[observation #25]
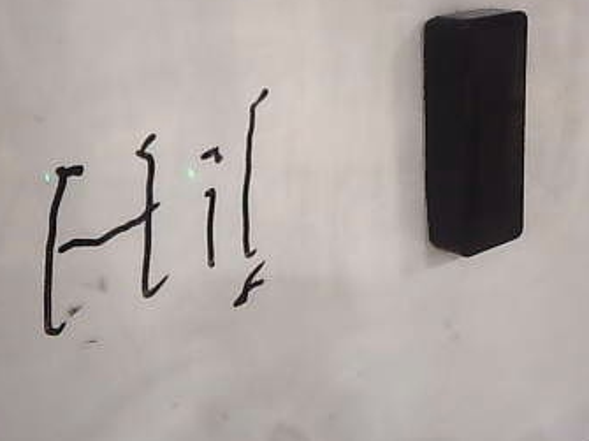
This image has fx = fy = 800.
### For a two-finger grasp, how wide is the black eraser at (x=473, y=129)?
5.4 cm

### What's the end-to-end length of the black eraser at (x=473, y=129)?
12.7 cm

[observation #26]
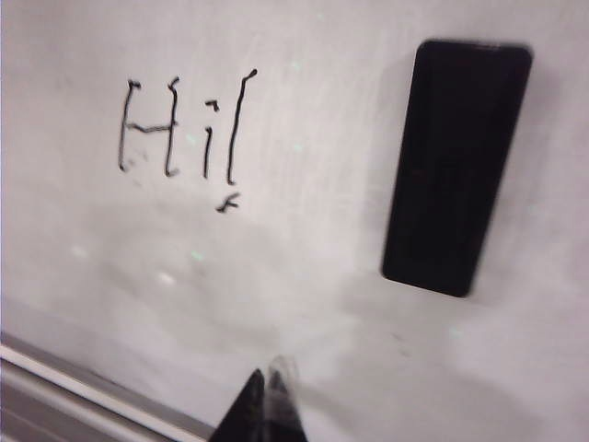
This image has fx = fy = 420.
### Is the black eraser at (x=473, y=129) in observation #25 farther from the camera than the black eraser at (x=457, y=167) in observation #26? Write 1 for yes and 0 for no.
1

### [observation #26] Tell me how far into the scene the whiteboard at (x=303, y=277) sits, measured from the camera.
28.7 cm

